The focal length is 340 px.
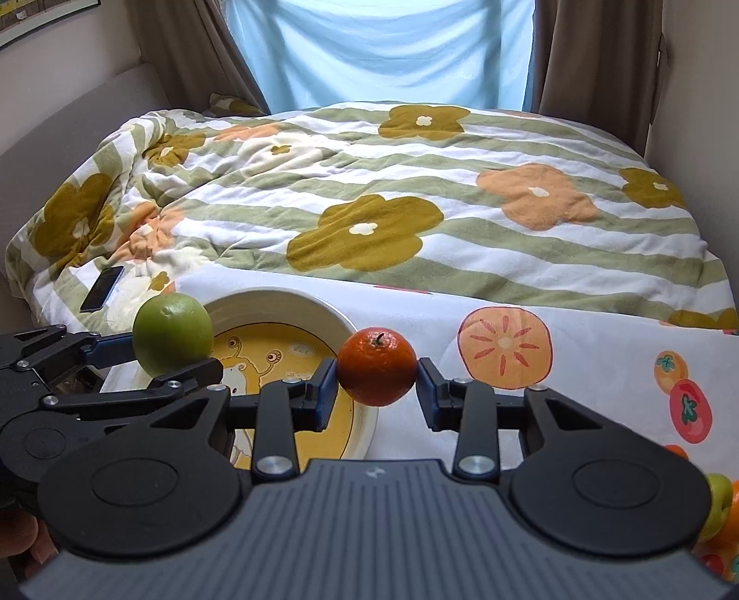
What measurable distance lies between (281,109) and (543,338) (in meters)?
1.56

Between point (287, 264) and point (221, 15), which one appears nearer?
point (287, 264)

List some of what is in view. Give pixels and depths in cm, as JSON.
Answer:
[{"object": "white fruit-print cloth", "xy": [601, 369], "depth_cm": 23.1}]

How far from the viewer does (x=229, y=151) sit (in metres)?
0.93

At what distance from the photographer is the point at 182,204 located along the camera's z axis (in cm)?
82.5

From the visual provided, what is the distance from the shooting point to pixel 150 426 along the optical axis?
0.07 metres

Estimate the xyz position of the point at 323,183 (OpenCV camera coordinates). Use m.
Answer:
(-0.123, -0.248, 0.808)

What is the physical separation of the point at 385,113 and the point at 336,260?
673 mm

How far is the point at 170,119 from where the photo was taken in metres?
1.07

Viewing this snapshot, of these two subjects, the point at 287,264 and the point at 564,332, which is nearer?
the point at 564,332

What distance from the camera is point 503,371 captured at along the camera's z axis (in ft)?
0.80

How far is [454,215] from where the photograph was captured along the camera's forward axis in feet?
2.14

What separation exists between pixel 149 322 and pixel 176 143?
1.13m

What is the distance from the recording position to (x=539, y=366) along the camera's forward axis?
0.794ft

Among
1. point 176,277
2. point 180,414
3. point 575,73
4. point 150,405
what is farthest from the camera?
point 575,73

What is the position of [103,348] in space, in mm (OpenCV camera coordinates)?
(-154, 36, 149)

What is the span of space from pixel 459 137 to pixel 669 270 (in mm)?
645

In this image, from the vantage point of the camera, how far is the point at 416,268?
54.7 centimetres
